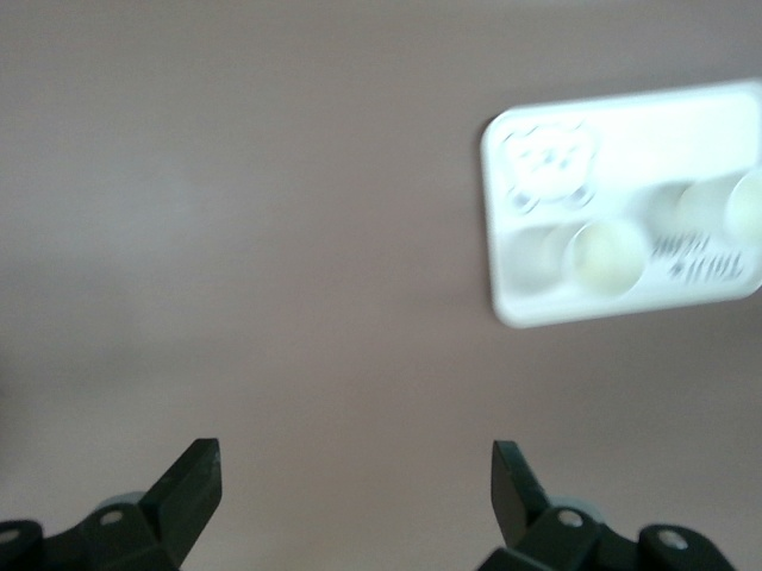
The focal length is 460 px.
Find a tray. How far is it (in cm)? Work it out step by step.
Pixel: (667, 131)
Edge pixels: (615, 97), (641, 312)
Size in the image = √((641 - 615)² + (312 - 97)²) = 217 px
Physical size ≈ 23.0 cm
Depth = focal length · physical size / size in the image = 460 · 23.0 / 217 = 48.8 cm
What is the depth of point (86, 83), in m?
0.437
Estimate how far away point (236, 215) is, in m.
0.467
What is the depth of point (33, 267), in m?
0.464
